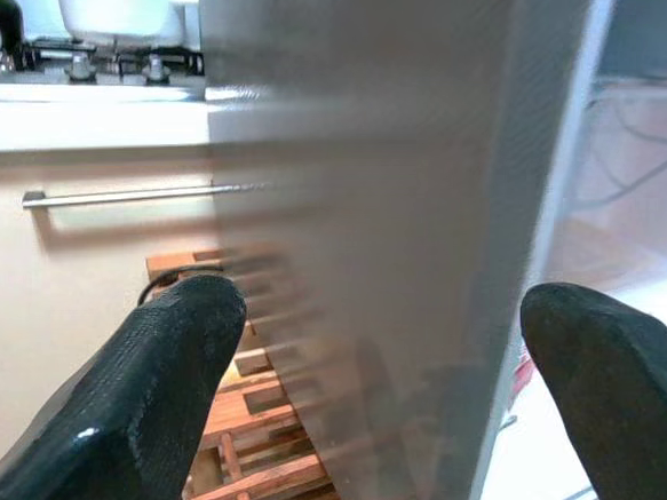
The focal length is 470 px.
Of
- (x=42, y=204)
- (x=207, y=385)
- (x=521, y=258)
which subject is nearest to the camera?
(x=207, y=385)

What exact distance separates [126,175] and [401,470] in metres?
0.397

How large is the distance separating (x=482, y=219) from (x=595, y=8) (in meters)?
0.057

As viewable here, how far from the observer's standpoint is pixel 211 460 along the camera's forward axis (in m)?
0.303

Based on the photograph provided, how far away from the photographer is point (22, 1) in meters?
0.795

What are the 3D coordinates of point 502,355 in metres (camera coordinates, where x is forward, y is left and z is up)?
(0.143, -0.053, -0.033)

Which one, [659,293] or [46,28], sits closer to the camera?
[659,293]

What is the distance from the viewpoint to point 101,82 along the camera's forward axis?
1.613 feet

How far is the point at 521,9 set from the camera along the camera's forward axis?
0.111 metres

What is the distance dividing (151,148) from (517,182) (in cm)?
42.4

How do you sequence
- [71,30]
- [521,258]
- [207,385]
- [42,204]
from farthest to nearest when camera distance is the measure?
[71,30] → [42,204] → [521,258] → [207,385]

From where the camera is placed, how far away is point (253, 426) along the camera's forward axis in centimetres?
32.1

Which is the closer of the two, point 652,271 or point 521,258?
point 521,258

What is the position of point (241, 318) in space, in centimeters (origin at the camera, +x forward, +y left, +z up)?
(10.2, 2.0, -1.5)

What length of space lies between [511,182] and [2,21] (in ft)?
2.946

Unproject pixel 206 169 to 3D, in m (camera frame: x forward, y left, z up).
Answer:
(0.502, 0.135, 0.085)

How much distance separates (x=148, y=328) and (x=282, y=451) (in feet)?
0.881

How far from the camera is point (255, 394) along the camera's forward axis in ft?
1.139

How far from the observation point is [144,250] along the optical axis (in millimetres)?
517

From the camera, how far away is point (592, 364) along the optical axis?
0.247ft

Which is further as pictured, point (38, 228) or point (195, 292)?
point (38, 228)

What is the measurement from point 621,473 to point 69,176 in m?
0.496

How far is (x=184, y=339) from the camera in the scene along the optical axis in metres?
0.074
